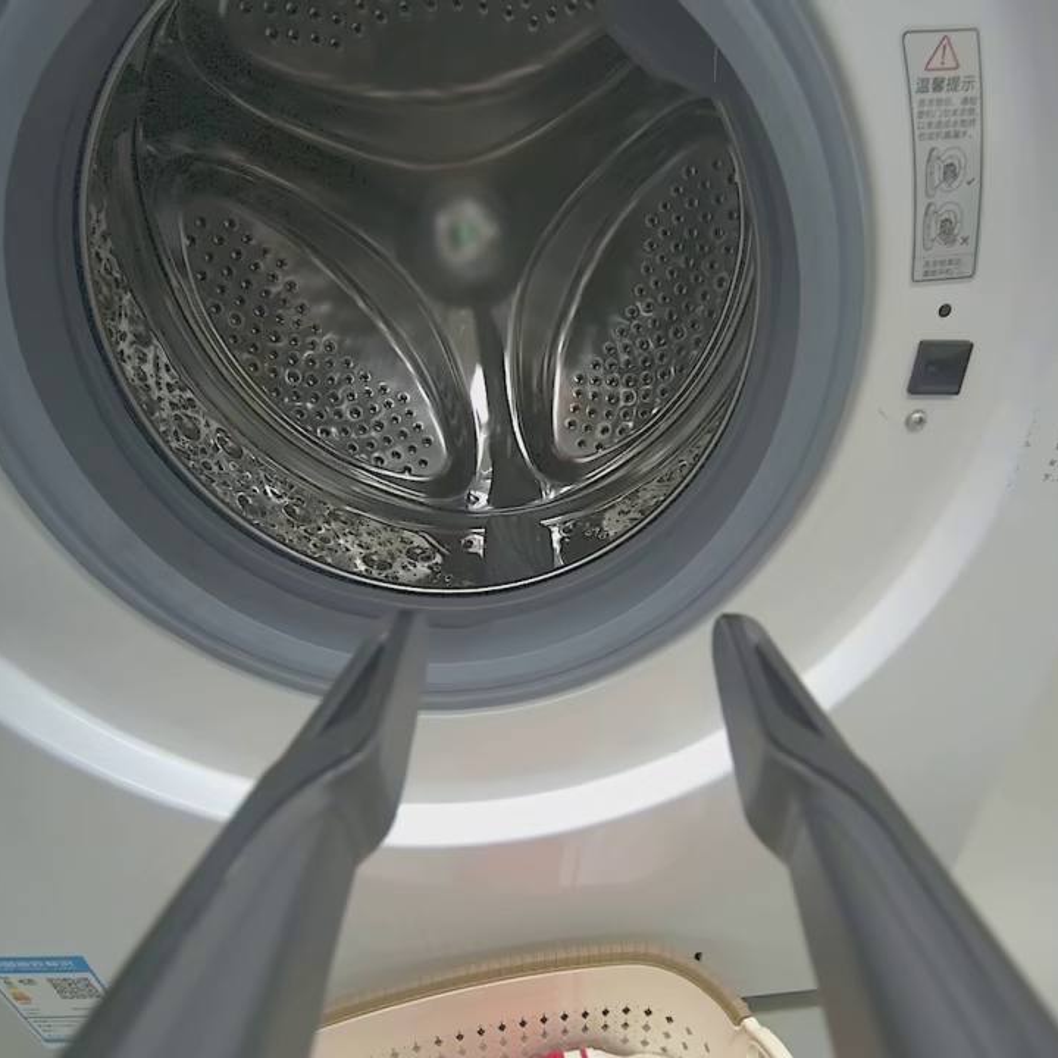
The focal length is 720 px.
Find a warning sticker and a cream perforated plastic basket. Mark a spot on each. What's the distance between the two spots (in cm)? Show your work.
Warning sticker: pixel (944, 53), depth ≈ 21.6 cm
Cream perforated plastic basket: pixel (617, 1001), depth ≈ 38.8 cm
Difference in the image plane ≈ 40.7 cm
Depth difference = 38.8 − 21.6 = 17.2 cm
Total distance = √(difference in the image plane² + depth difference²) = √(40.7² + 17.2²) = 44.2 cm
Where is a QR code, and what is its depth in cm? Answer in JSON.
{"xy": [69, 986], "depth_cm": 37.9}
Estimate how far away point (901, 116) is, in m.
0.225
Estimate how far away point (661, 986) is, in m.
0.381
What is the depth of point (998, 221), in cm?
24.3
